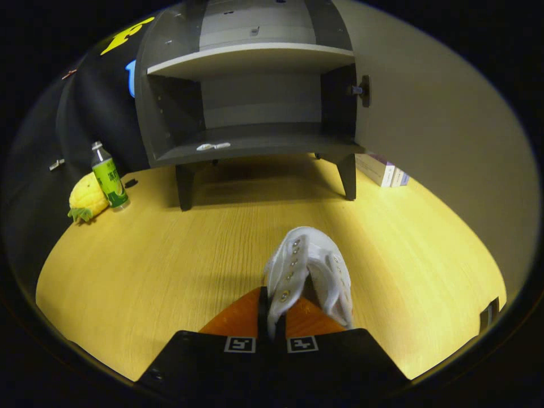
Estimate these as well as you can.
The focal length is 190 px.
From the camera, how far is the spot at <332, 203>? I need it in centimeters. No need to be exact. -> 33
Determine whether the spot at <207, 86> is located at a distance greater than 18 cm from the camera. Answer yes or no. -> Yes.
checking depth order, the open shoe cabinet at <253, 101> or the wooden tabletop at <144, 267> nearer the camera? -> wooden tabletop
